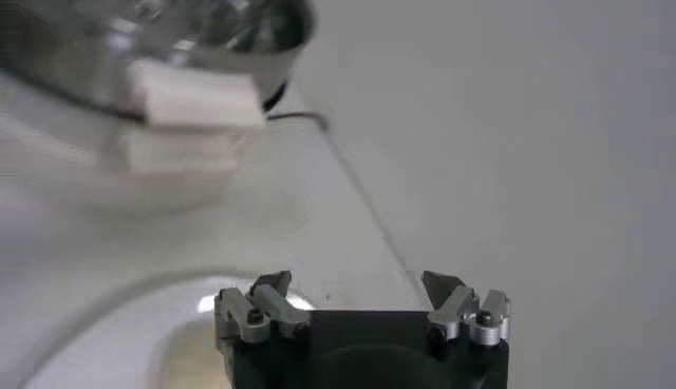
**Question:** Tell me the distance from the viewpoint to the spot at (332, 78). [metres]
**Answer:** 0.630 m, roughly.

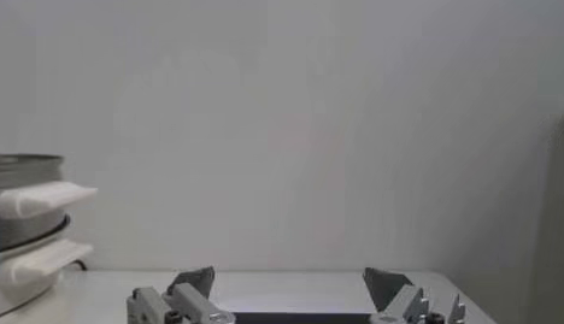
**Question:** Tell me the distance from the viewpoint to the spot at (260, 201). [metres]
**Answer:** 0.684 m, roughly.

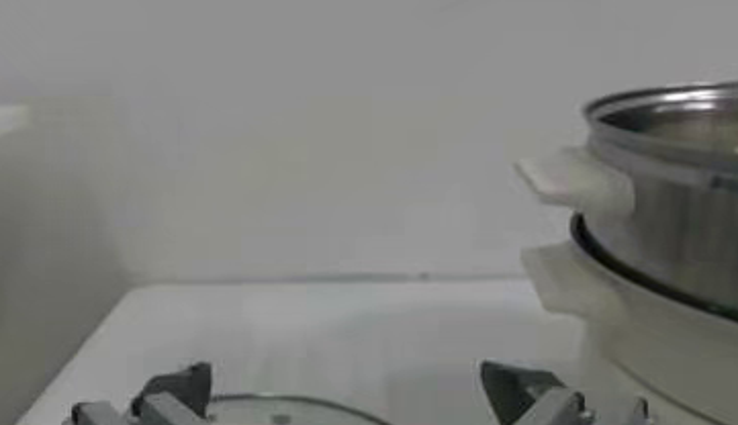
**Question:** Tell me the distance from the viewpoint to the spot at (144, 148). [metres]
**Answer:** 0.692 m, roughly.

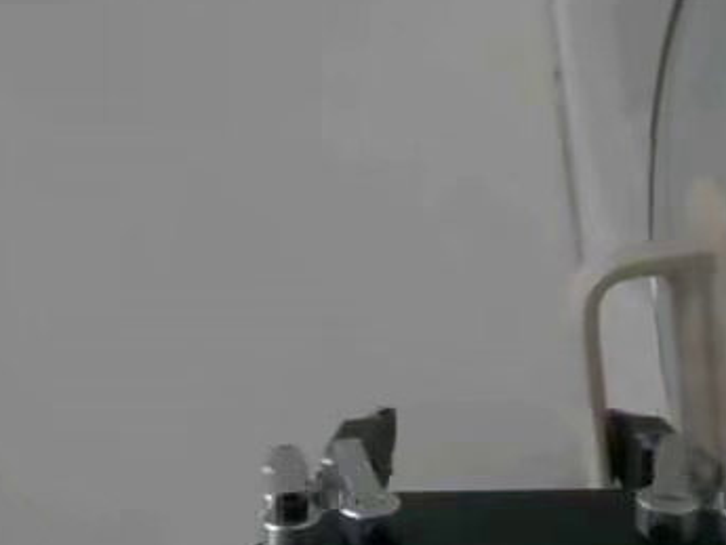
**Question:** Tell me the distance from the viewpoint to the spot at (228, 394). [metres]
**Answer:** 0.614 m, roughly.

